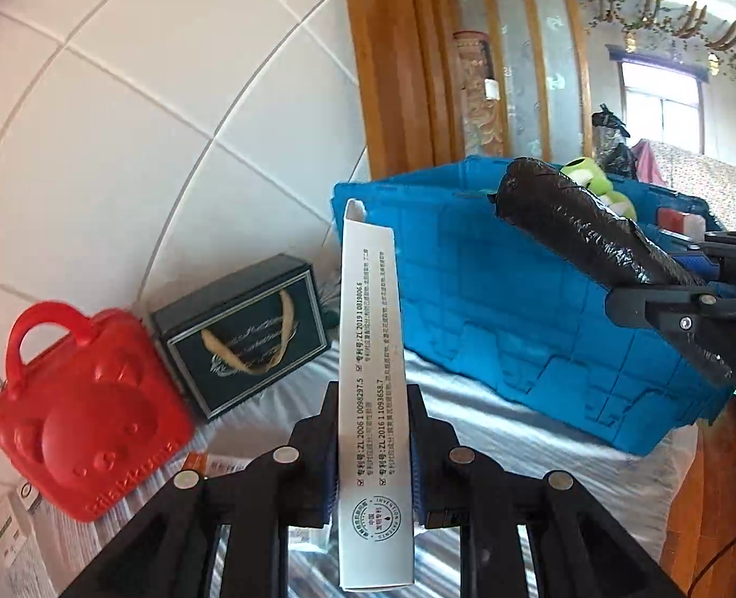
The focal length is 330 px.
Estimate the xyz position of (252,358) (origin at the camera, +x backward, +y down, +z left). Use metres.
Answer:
(-0.505, 0.096, 0.188)

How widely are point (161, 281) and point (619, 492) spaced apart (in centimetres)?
83.0

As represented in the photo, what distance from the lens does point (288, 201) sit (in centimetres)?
77.0

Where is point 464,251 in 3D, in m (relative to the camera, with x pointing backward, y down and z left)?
(-0.345, -0.052, -0.105)

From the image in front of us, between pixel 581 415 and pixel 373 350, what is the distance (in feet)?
1.17

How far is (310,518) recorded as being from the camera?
0.06 metres

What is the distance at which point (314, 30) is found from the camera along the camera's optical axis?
0.66 m

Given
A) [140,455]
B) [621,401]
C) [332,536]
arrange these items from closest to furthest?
[621,401], [332,536], [140,455]

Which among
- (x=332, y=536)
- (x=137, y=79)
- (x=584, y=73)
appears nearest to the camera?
(x=332, y=536)

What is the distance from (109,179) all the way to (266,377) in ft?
1.54

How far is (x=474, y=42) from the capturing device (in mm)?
1009

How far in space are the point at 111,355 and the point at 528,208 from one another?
433 mm

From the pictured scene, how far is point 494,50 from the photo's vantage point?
1.17 meters

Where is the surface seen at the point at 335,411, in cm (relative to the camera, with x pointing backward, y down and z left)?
(-9.8, 3.5, 1.0)

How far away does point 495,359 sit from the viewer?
378 millimetres

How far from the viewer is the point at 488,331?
1.198 feet

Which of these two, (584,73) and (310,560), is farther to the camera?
(584,73)

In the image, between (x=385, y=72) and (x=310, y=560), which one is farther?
(x=385, y=72)

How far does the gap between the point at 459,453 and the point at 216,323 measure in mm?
444

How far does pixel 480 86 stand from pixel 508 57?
1.297ft

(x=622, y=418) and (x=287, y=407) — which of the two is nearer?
(x=622, y=418)

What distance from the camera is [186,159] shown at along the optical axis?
0.54 m

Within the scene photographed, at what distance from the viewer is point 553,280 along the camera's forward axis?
0.28 metres
